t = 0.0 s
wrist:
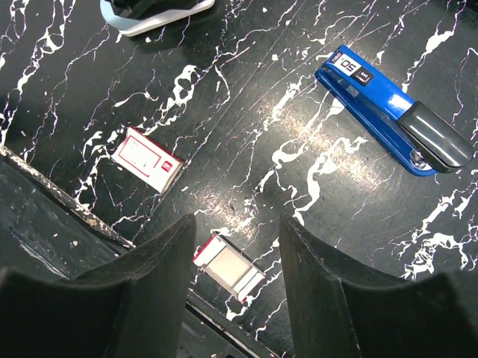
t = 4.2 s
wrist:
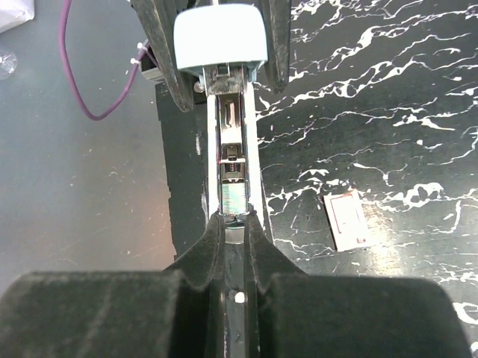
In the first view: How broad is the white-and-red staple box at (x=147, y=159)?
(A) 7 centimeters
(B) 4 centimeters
B
